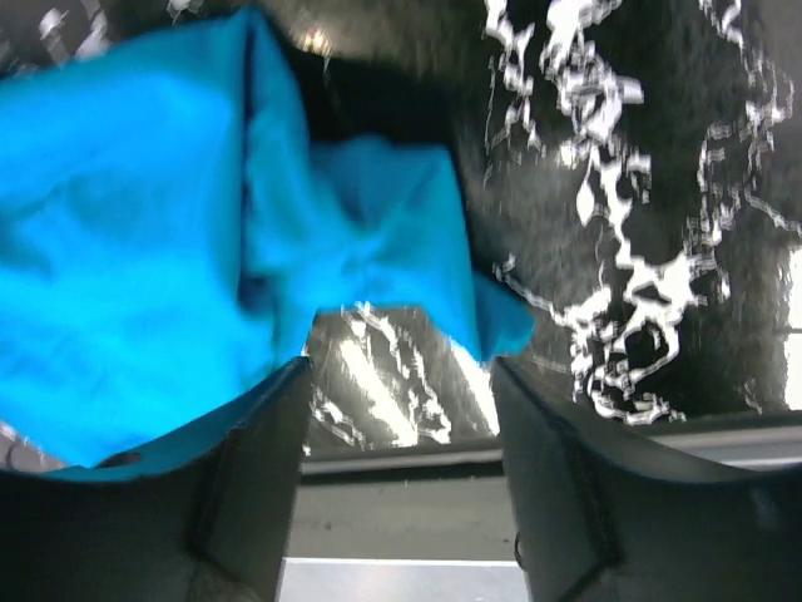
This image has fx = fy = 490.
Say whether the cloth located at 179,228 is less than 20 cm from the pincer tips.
Yes
